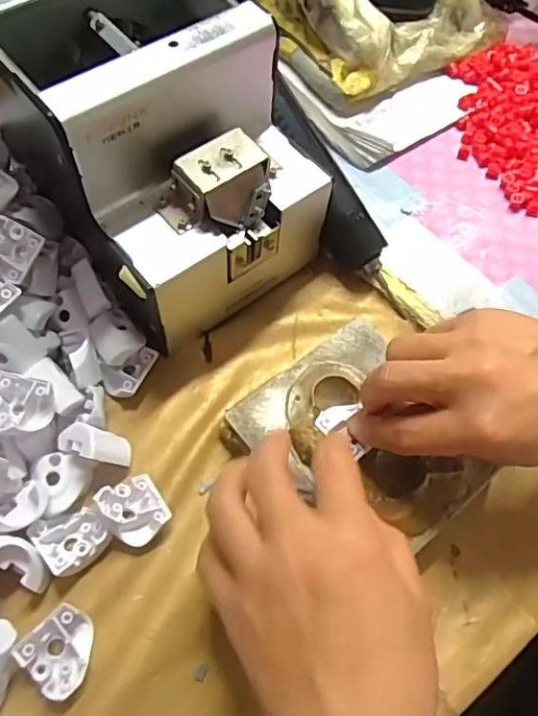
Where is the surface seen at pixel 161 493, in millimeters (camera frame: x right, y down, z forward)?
(-57, 72, 319)

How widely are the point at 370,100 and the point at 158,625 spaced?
0.395m

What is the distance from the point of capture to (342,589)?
0.684 feet

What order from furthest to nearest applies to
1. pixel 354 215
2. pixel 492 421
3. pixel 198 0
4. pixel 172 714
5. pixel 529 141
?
1. pixel 529 141
2. pixel 354 215
3. pixel 198 0
4. pixel 172 714
5. pixel 492 421

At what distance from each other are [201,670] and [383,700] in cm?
12.0

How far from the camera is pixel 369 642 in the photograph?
20.2 centimetres

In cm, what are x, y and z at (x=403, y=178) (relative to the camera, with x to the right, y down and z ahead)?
(10.3, -13.8, 44.1)

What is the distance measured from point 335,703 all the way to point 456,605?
13.2 centimetres

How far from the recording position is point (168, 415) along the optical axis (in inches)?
13.50

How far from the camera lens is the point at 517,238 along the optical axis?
1.367 feet

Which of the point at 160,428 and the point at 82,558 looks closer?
the point at 82,558

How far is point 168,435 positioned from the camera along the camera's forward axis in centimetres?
33.7

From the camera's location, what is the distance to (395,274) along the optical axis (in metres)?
0.390

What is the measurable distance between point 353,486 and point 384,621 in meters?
0.048

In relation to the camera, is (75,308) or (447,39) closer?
(75,308)

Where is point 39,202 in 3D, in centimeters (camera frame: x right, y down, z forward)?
(-13.8, -9.5, 35.2)

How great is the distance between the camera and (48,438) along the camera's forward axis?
12.70 inches

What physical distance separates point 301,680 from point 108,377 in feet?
0.669

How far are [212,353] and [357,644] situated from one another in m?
0.200

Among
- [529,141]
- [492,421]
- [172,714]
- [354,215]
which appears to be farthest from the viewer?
[529,141]

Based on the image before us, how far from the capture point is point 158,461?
0.329 metres

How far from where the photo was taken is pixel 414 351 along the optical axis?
0.272 m

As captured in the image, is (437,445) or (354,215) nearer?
(437,445)
